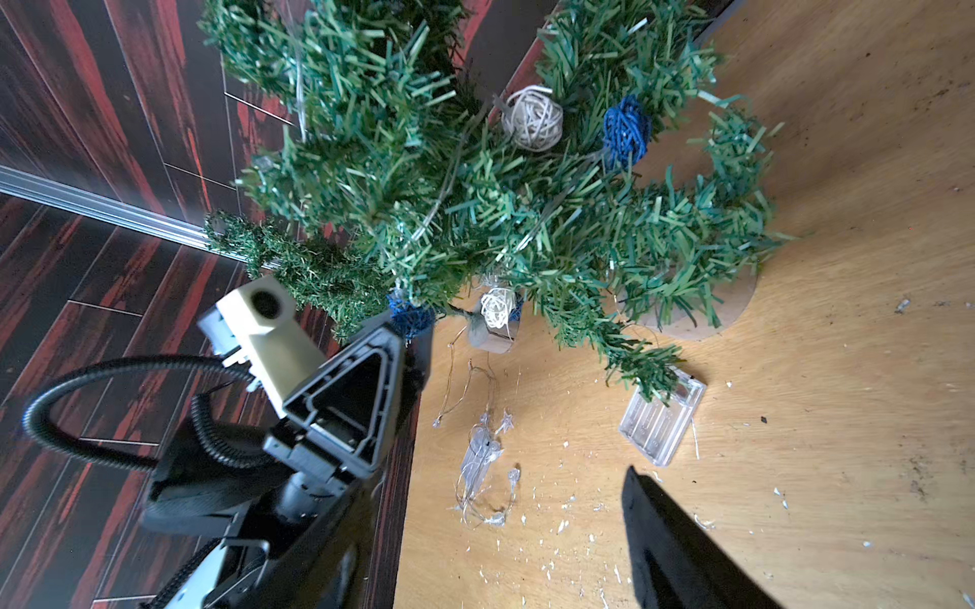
[INFO] breadth of the blue woven ball near (627, 125): 2.2 cm
[INFO] the blue woven ball near (627, 125) depth from viewpoint: 16.0 cm
